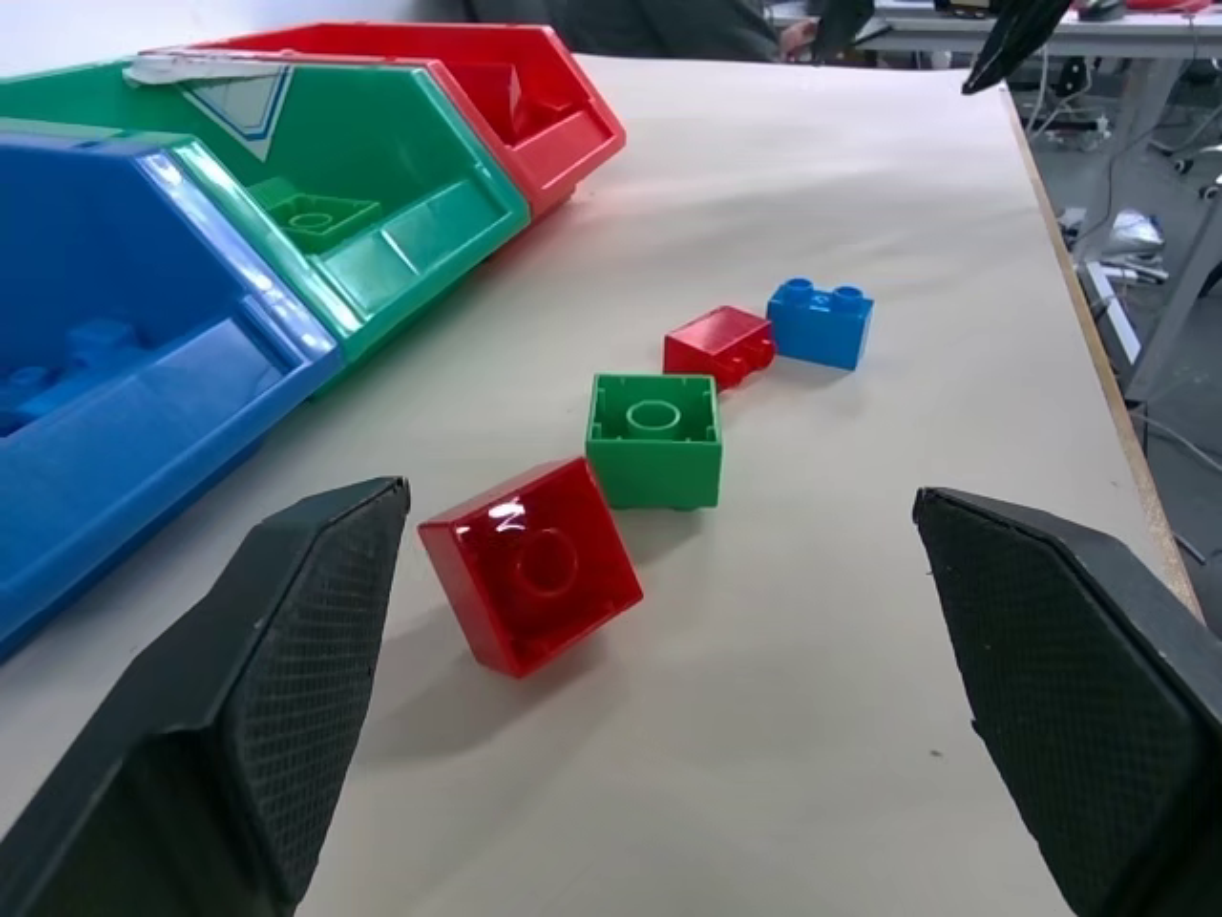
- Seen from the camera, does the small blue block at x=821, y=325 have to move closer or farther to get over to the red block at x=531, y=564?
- closer
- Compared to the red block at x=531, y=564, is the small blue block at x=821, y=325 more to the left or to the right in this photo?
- right
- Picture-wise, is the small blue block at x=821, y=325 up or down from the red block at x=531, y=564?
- up
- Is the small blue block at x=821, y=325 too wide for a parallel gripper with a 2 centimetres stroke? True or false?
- true
